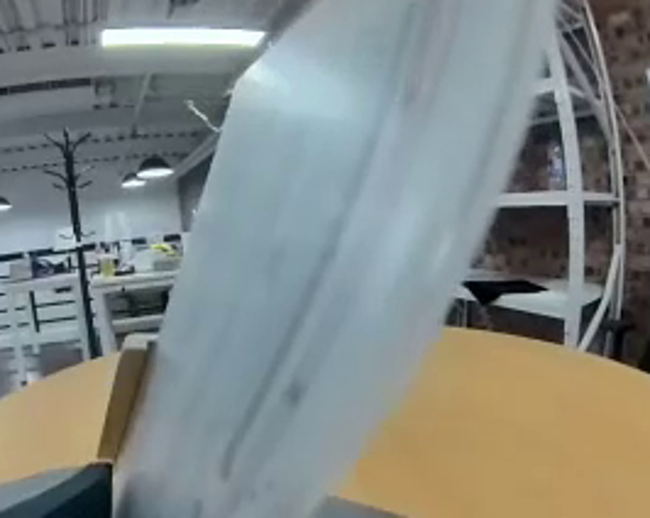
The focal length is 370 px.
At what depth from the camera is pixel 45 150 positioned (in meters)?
3.869

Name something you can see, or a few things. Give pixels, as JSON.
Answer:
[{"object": "card stand", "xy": [335, 238]}]

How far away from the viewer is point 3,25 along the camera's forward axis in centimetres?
221.7

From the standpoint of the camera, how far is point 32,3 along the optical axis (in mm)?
2169

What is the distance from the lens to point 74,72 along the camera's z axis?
3007 millimetres

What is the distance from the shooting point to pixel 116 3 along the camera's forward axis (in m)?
2.667

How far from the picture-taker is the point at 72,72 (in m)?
2.993

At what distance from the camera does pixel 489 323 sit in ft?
8.649

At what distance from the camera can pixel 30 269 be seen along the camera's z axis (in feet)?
7.727

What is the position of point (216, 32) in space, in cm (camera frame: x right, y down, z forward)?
(-74.6, -188.0, 275.2)
